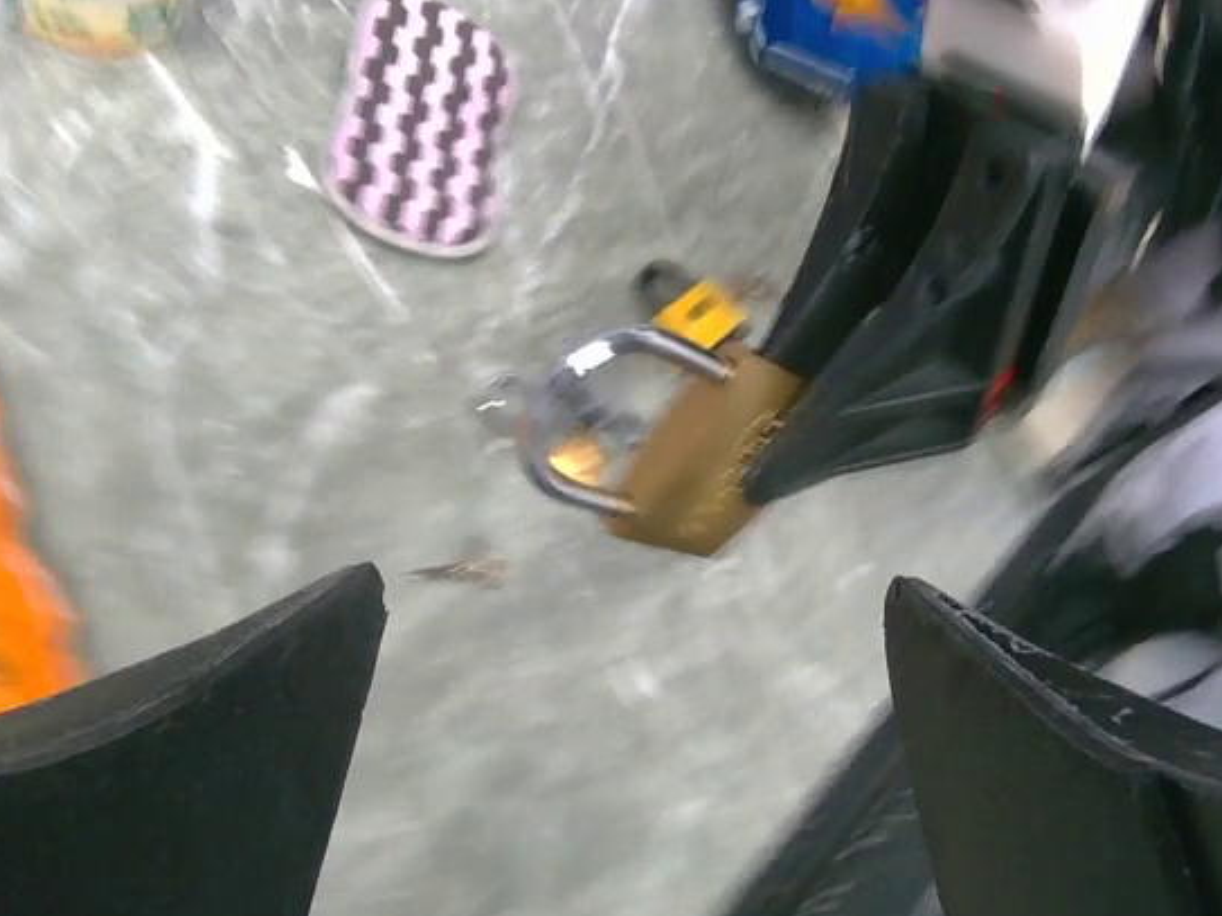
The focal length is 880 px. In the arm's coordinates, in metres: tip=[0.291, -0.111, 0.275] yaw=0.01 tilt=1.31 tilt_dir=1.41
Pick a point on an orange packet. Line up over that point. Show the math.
Orange packet: at (12, 622)
Going straight down, the gripper lands at: (314, 729)
Gap right in the image ≈ -0.109 m
Gap up in the image ≈ 0.027 m
Image right, in the arm's axes = (cos(yaw), sin(yaw)) = (cos(0.01), sin(0.01)) = (1.000, 0.010)
Image up, in the arm's axes = (-sin(yaw), cos(yaw)) = (-0.010, 1.000)
Move = gap right × image right + gap up × image up = -0.109 × (1.000, 0.010) + 0.027 × (-0.010, 1.000) = (-0.109, 0.026) m
Goal = tip + move = (0.291, -0.111) + (-0.109, 0.026) = (0.182, -0.085) m
Length of the move = √((-0.109)² + 0.026²) = 0.112 m
Lined up before moving (within 0.02 m)? 0.112 ≥ 0.02, so no
